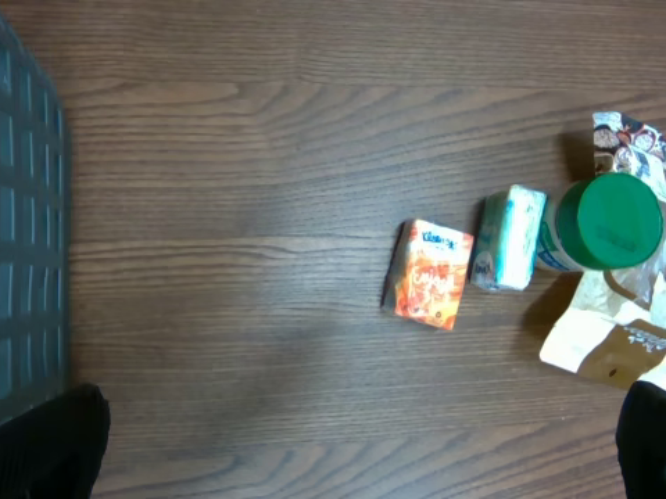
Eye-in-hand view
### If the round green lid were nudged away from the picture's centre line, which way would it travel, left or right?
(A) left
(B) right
B

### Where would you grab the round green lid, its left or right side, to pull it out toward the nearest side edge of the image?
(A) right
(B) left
A

